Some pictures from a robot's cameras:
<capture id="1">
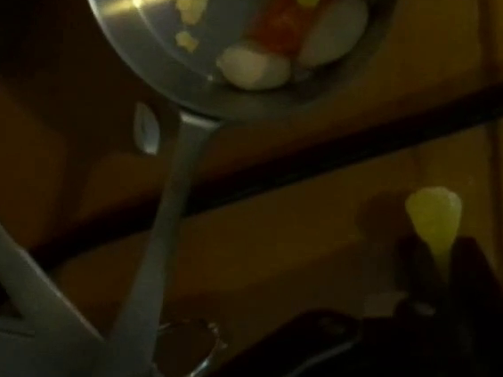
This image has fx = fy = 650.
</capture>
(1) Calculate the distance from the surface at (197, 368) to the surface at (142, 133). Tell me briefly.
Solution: approx 5.7 centimetres
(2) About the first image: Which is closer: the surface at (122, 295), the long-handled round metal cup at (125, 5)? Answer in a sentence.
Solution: The long-handled round metal cup at (125, 5) sits closer.
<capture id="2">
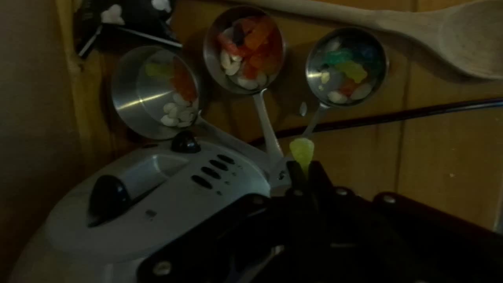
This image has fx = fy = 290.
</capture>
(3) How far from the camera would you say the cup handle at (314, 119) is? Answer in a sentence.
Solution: Its depth is about 23.1 centimetres.
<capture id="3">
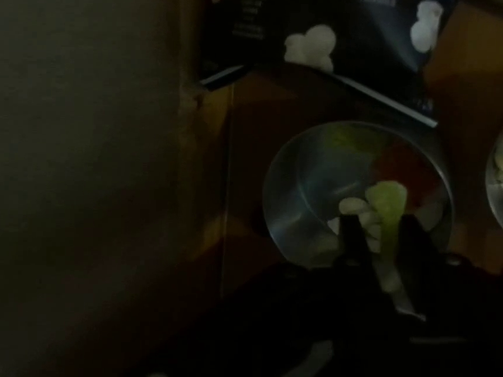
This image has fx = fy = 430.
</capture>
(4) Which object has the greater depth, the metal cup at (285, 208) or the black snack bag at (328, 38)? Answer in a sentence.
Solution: The metal cup lies farther out.
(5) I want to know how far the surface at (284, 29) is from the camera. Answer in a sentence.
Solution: It's 15.5 centimetres away.
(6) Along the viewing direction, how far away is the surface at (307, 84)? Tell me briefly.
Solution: Estimated at 21.9 centimetres.
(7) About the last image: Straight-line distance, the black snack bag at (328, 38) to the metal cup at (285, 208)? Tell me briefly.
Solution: 9.0 centimetres or so.
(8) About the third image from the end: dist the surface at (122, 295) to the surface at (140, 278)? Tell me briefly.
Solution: About 4.6 centimetres, straight-line.
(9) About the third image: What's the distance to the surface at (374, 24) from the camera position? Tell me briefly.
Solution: 14.2 centimetres, roughly.
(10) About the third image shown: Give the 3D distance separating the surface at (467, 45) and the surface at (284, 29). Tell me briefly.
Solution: ~8.2 centimetres
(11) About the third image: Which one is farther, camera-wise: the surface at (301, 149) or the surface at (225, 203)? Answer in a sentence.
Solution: The farther one is the surface at (225, 203).
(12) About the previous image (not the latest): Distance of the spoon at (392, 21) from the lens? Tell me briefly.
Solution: About 22.0 centimetres from the camera.
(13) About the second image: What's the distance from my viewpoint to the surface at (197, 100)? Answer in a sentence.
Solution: The camera is 24.9 centimetres from the surface at (197, 100).
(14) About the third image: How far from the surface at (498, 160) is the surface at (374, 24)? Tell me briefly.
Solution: About 8.5 centimetres, straight-line.
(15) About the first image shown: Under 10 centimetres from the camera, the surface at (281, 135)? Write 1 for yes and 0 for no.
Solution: 0
